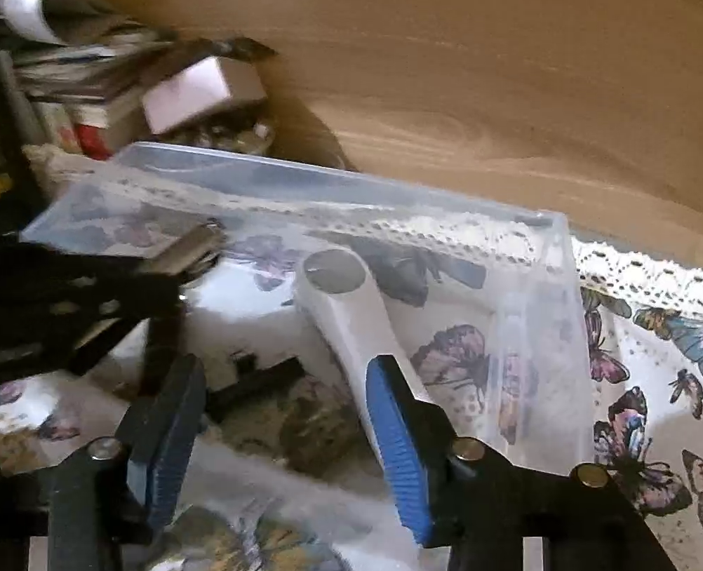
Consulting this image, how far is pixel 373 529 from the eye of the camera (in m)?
0.159

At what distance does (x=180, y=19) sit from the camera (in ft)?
0.971

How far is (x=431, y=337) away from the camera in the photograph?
0.235m

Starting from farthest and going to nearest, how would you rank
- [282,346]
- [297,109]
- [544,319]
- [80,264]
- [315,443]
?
[297,109], [544,319], [282,346], [315,443], [80,264]

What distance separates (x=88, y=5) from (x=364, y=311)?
0.329 metres

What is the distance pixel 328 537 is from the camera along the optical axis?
0.155 metres

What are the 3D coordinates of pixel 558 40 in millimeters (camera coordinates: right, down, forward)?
(154, -168, 247)

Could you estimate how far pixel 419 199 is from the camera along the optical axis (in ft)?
0.719

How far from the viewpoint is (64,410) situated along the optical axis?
7.06 inches

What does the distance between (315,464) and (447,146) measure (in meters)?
0.258

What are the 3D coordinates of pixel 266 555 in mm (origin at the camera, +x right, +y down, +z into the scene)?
(-29, 109, 147)

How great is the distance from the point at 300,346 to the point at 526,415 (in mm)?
125

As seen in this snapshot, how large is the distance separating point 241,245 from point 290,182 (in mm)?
64

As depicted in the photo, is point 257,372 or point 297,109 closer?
point 257,372

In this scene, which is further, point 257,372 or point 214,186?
point 214,186

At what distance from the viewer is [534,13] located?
0.239 metres

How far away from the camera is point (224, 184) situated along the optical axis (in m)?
0.263

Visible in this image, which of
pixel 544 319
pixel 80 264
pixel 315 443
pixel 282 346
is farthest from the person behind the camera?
pixel 544 319

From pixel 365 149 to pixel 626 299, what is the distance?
0.777 ft

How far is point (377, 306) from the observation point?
204mm

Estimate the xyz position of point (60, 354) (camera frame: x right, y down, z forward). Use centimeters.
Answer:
(-7.6, 2.0, 9.6)

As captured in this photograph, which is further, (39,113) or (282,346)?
(39,113)

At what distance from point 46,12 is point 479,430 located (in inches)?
15.12
